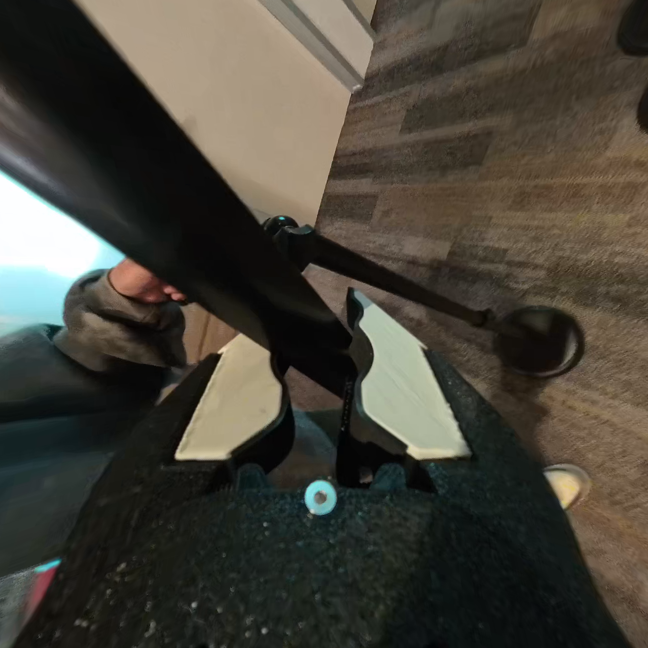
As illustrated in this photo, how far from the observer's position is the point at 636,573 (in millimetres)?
730

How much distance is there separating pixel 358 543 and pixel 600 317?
45.19 inches

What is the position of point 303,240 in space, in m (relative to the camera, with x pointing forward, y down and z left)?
(0.145, -0.044, 0.011)

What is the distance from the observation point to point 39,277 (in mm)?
1147

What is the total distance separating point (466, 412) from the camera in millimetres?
72

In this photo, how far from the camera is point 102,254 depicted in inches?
50.13

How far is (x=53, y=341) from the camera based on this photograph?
0.322 meters

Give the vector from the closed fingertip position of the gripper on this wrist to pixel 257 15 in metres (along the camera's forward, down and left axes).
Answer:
(1.154, -1.469, 0.318)

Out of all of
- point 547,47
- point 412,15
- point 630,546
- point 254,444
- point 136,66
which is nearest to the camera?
point 254,444

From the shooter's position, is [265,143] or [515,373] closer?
[515,373]

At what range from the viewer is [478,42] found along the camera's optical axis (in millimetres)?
1181

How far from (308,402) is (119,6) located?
6.526ft

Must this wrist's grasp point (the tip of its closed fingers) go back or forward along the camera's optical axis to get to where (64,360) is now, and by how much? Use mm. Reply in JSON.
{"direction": "forward", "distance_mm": 167}

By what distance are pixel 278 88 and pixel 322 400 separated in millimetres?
1764

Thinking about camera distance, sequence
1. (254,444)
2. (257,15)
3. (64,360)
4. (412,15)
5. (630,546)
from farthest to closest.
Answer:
(412,15), (257,15), (630,546), (64,360), (254,444)

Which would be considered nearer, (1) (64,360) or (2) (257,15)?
(1) (64,360)

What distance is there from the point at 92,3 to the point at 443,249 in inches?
64.49

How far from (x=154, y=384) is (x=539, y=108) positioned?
4.876ft

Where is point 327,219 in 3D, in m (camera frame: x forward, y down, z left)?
(1.809, -0.693, -0.026)

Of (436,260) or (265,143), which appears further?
(265,143)

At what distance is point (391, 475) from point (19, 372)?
40.4cm

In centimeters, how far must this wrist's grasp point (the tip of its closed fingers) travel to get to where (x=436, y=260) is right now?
122.2

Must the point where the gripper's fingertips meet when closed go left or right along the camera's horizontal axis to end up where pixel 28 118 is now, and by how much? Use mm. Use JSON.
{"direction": "left", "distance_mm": 42}

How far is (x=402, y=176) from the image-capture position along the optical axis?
141.0cm

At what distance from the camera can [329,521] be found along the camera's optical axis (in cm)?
4.9

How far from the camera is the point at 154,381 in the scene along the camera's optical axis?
0.398 metres

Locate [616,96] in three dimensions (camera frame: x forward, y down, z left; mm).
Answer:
(849, -710, -912)
